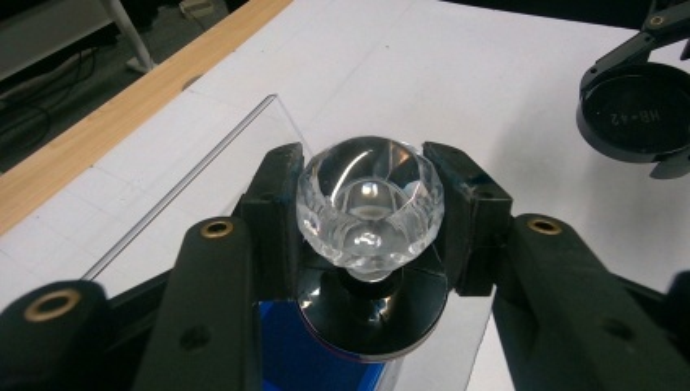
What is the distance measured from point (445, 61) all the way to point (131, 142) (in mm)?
325

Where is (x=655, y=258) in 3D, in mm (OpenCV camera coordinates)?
(203, 41, 230)

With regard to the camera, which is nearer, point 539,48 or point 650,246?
point 650,246

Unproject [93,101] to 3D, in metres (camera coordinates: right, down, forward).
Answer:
(-1.080, -0.404, 1.502)

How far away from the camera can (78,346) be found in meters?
0.052

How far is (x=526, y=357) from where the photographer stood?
6.7 cm

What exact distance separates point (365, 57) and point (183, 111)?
0.656 ft

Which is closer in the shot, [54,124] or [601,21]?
[601,21]

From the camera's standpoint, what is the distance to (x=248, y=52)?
41.1 centimetres

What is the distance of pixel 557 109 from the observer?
1.051 feet

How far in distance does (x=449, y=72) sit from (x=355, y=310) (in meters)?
0.326

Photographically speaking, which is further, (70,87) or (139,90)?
(70,87)

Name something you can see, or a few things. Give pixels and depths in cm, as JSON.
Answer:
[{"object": "black round cap", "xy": [633, 114], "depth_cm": 18.0}]

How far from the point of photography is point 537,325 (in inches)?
2.50

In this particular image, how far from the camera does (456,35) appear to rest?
40.6cm

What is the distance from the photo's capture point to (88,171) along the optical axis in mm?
309

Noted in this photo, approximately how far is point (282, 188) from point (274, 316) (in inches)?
5.70

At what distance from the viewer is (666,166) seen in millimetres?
171
